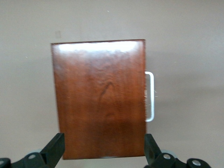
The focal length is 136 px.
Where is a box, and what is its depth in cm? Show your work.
Pixel: (99, 97)
Edge pixels: (101, 41), (106, 157)
Size in pixels = √((106 − 101)² + (157 − 41)²) = 116 px
Real size ≈ 34.0 cm
Depth = focal length × real size ÷ size in pixels = 136 × 34.0 ÷ 116 = 39.9 cm
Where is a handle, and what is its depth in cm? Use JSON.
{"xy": [152, 96], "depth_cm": 59.4}
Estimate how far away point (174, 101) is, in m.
0.597
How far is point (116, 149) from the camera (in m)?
0.404
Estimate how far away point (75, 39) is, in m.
0.565
